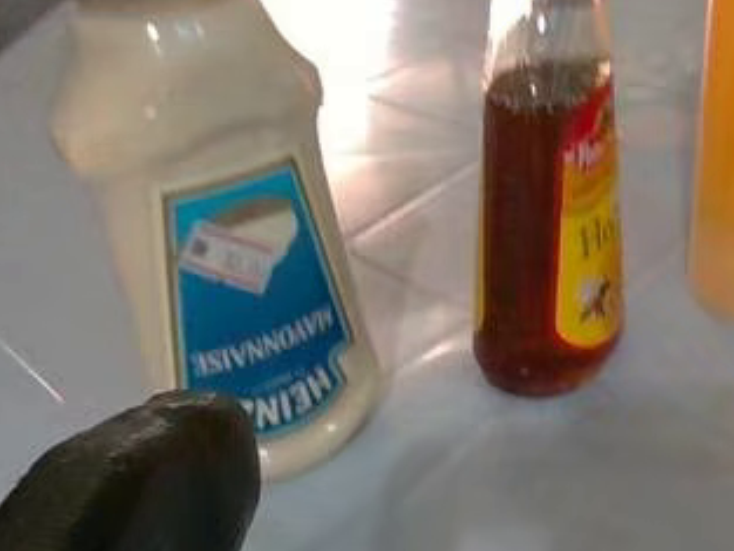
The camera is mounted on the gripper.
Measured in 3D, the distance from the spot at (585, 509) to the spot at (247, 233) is 102 mm.
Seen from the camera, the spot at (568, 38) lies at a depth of 227 mm.
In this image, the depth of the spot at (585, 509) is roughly 223 mm.
